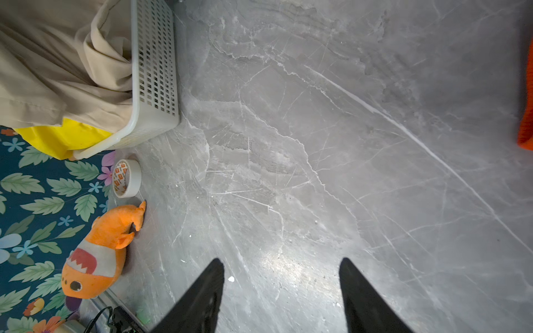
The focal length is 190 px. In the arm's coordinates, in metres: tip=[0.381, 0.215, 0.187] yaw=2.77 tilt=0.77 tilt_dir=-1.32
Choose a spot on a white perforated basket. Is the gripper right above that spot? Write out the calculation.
White perforated basket: at (155, 72)
Where the gripper would land: (341, 218)
Offset right in the picture ≈ -0.318 m
Offset up in the picture ≈ 0.244 m
Picture right, in the arm's axes = (cos(yaw), sin(yaw)) = (cos(2.77), sin(2.77)) = (-0.932, 0.363)
Picture up, in the arm's axes = (-sin(yaw), cos(yaw)) = (-0.363, -0.932)
Move = offset right × picture right + offset up × picture up = -0.318 × (-0.932, 0.363) + 0.244 × (-0.363, -0.932) = (0.208, -0.343) m
Goal = tip + move = (0.381, 0.215) + (0.208, -0.343) = (0.589, -0.128) m
Length of the move = √(0.208² + (-0.343)²) = 0.401 m
Lined up (within 0.02 m)? 0.401 ≥ 0.02, so no
